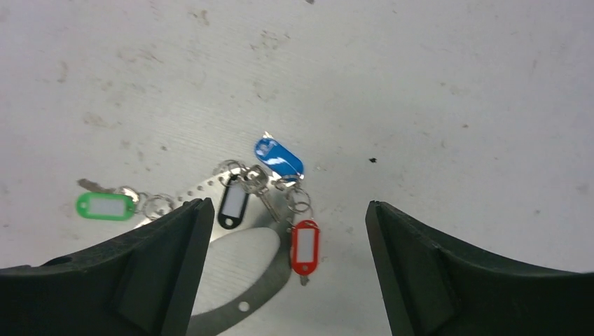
<question>Plotting raw top-origin pixel (x, y) centers on a standard y-up chart, which point sits nearer the chart's top, the red-tagged key at pixel (x=306, y=230) or the blue-tagged key at pixel (x=273, y=154)?
Options: the red-tagged key | the blue-tagged key</question>
<answer>the red-tagged key</answer>
<question>Suppose a light puff of air blows the green-tagged key at pixel (x=110, y=206) slightly toward the camera's left. Do the green-tagged key at pixel (x=110, y=206) and the blue-tagged key at pixel (x=273, y=154) end up closer together or further apart?
Options: further apart | closer together</question>
<answer>further apart</answer>
<question>If the green-tagged key at pixel (x=110, y=206) were slid left in the camera's view with the gripper held still, would the two get closer?
Options: no | yes</question>
<answer>no</answer>
